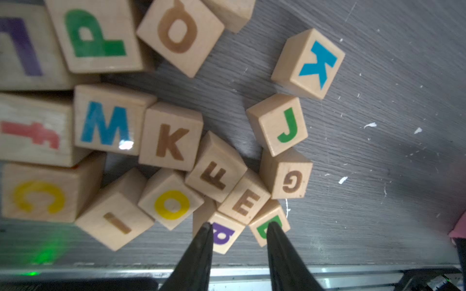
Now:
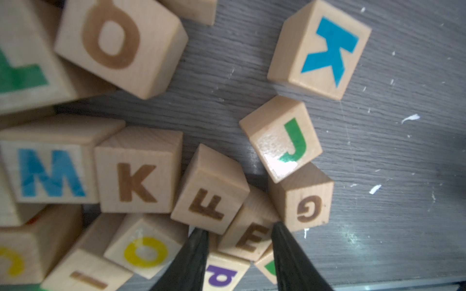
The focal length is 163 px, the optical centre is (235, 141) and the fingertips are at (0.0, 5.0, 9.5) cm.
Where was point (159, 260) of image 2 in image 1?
[180, 213]
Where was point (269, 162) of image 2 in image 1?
[269, 139]
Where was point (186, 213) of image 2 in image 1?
[197, 180]
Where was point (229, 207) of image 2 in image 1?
[230, 180]
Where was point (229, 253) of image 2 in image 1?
[227, 214]
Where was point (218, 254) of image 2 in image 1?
[220, 213]
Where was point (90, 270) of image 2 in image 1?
[121, 214]
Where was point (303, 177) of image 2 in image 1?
[291, 157]
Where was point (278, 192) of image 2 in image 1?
[271, 166]
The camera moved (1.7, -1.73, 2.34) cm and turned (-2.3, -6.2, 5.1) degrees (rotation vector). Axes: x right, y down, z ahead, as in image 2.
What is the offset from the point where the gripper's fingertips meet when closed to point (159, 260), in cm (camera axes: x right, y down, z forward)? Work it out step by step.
Same point in image 1: (180, 213)
Lens distortion: small
Corrected for the turn = (180, 213) rotated by (2.3, 6.2, -5.1) degrees = (206, 207)
Disparity in y = 207 − 260 = -53 px
Pixels from centre = 207 − 141 = 66 px
Depth = (focal length × move down − pixels from centre × move ahead) / disparity = (163 × (-1.73) − 66 × 2.34) / (-53) = (-281.99 − 154.44) / (-53) = -436.43 / (-53) = 8.2 cm
Right of the camera ≈ -3.9 cm
Down from the camera ≈ 5.7 cm
Offset = (right, down, depth) − fingertips = (-3.9, 5.7, 8.2) − (0.0, 5.0, 9.5) = (-3.9, 0.7, -1.3) cm
Between the fingers? maybe
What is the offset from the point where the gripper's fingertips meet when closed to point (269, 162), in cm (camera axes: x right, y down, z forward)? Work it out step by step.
Same point in image 1: (269, 139)
Lens distortion: small
Corrected for the turn = (269, 139) rotated by (2.3, 6.2, -5.1) degrees = (287, 128)
Disparity in y = 128 − 162 = -34 px
Pixels from centre = 128 − 141 = -13 px
Depth = (focal length × move down − pixels from centre × move ahead) / disparity = (163 × (-1.73) − (-13) × 2.34) / (-34) = (-281.99 − (-30.42)) / (-34) = -251.57 / (-34) = 7.4 cm
Right of the camera = (x − centre x) × depth / focal length = (269 − 235) × 7.4 / 163 = 1.5 cm
Down from the camera = (y − centre y) × depth / focal length = (162 − 141) × 7.4 / 163 = 1.0 cm
Offset = (right, down, depth) − fingertips = (1.5, 1.0, 7.4) − (0.0, 5.0, 9.5) = (1.5, -4.0, -2.1) cm
Between the fingers? no
